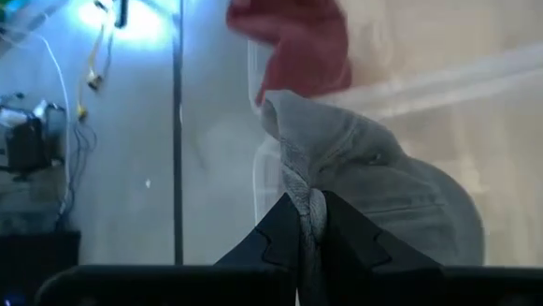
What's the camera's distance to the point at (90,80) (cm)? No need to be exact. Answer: ~245 cm
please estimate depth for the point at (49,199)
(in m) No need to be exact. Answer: ~2.48 m
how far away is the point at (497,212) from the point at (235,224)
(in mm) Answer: ~1253 mm
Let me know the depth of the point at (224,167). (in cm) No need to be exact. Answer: ~155 cm
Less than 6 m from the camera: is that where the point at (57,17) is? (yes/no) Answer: yes
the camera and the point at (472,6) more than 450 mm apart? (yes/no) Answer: no
